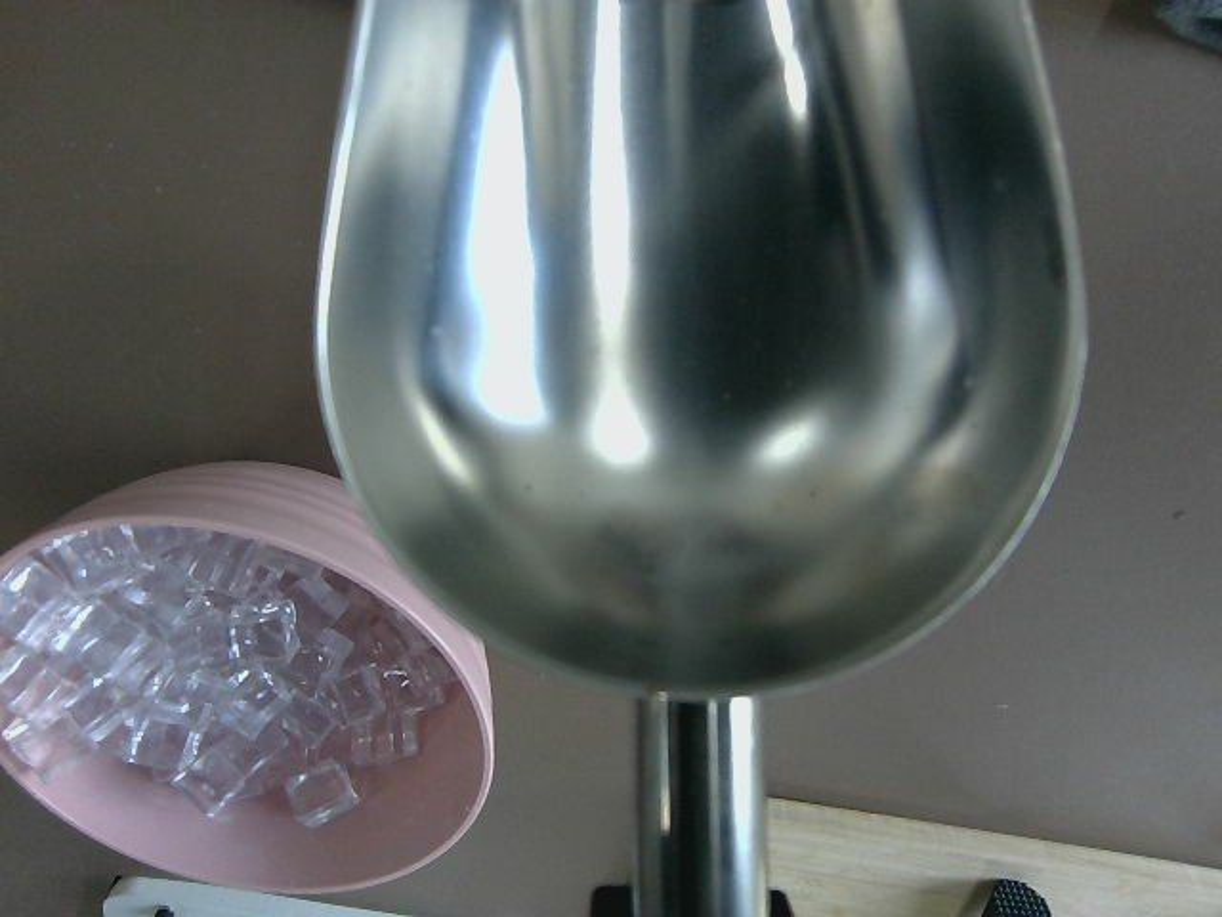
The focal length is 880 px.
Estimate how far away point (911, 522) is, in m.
0.11
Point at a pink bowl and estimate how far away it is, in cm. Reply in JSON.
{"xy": [422, 801], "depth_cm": 38.7}
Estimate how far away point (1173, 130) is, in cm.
29.5
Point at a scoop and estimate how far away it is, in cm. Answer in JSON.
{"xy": [701, 319], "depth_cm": 11.4}
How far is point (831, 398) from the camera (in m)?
0.11
